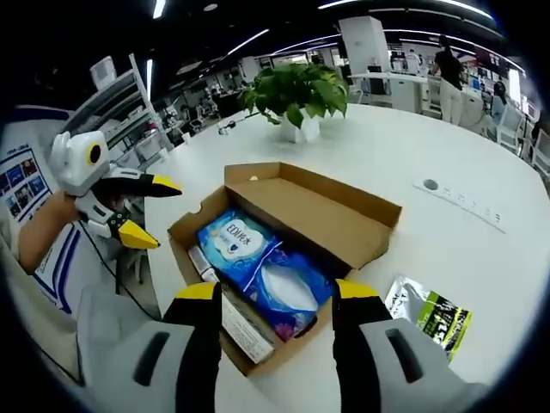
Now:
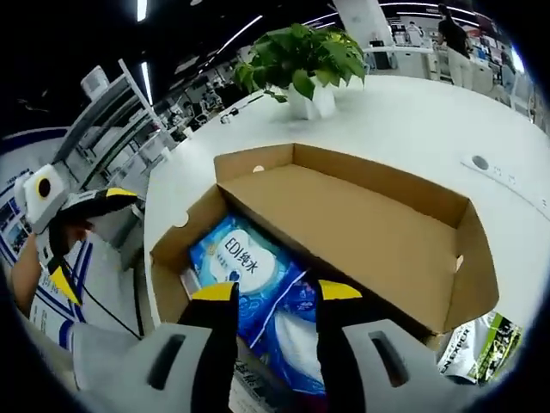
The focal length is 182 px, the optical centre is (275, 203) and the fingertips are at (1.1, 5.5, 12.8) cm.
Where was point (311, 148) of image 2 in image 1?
[293, 167]
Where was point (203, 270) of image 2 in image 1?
[207, 246]
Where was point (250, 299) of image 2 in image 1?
[244, 262]
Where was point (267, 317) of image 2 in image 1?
[256, 269]
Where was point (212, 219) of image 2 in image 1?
[218, 211]
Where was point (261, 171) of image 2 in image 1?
[256, 180]
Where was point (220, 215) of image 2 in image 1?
[223, 209]
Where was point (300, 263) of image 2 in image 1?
[279, 237]
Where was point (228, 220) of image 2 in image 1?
[228, 213]
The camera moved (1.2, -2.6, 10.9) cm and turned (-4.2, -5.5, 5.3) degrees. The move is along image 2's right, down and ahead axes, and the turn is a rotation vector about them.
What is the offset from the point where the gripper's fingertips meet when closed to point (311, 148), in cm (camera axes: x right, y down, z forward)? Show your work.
Same point in image 1: (293, 167)
Lens distortion: small
With the camera's turn undone = (293, 167) rotated by (4.2, 5.5, -5.3) degrees = (307, 150)
Shift in x = 307 - 311 = -4 px, too small to triangulate
Depth by eye ≈ 28.5 cm
Right of the camera ≈ 5.8 cm
Down from the camera ≈ -9.1 cm
Offset = (right, down, depth) - fingertips = (5.8, -9.1, 28.5) - (1.1, 5.5, 12.8) = (4.7, -14.6, 15.7) cm
Would closing now pinch that exact spot? no
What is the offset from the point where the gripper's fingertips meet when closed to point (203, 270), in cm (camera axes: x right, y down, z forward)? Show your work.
Same point in image 1: (207, 246)
Lens distortion: too large to triangulate
Depth by eye ≈ 23.1 cm
Right of the camera ≈ -10.3 cm
Down from the camera ≈ 9.5 cm
Offset = (right, down, depth) - fingertips = (-10.3, 9.5, 23.1) - (1.1, 5.5, 12.8) = (-11.4, 4.0, 10.3) cm
Would closing now pinch that exact spot? no
